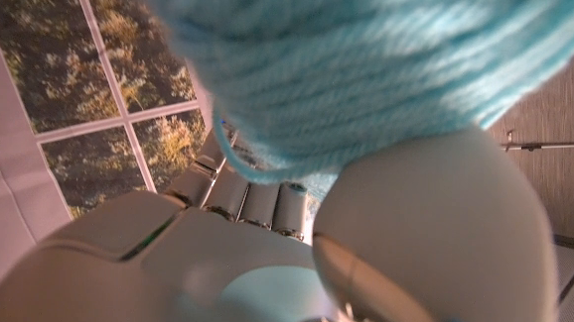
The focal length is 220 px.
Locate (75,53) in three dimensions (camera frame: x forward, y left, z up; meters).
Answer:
(0.331, 0.320, 0.151)

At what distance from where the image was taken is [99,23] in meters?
0.34

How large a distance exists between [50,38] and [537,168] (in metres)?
2.18

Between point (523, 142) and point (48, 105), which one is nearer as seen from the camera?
point (48, 105)

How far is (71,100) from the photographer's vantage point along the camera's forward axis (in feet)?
1.08

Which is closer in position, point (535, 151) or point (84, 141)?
point (84, 141)

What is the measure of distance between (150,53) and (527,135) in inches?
78.38

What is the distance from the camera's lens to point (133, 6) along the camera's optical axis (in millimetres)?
360

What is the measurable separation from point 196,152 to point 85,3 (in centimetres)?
25.7

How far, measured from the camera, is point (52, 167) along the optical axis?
1.054 ft

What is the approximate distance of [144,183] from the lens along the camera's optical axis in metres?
0.37

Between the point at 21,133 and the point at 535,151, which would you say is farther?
the point at 535,151

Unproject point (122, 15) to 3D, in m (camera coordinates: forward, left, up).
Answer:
(0.354, 0.263, 0.215)

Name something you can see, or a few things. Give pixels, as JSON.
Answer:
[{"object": "yarn", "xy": [357, 67]}]

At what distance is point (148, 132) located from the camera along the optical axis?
37.2cm

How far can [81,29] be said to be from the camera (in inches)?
13.13

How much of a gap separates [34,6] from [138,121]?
188 millimetres

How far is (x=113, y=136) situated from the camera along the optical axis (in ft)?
1.15
